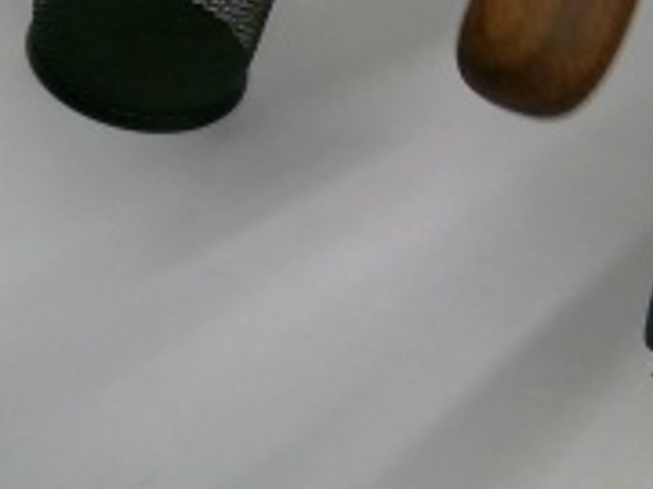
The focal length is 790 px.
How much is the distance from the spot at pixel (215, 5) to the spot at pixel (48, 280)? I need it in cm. 10
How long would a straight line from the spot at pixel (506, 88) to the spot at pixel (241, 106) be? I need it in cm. 15
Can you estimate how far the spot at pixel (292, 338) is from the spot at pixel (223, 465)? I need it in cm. 5
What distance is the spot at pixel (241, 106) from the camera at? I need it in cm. 29
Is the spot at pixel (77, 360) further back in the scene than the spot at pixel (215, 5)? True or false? false
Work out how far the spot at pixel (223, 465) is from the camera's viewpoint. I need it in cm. 20
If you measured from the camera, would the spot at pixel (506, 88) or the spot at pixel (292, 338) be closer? spot at pixel (506, 88)
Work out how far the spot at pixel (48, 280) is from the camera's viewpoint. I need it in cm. 21
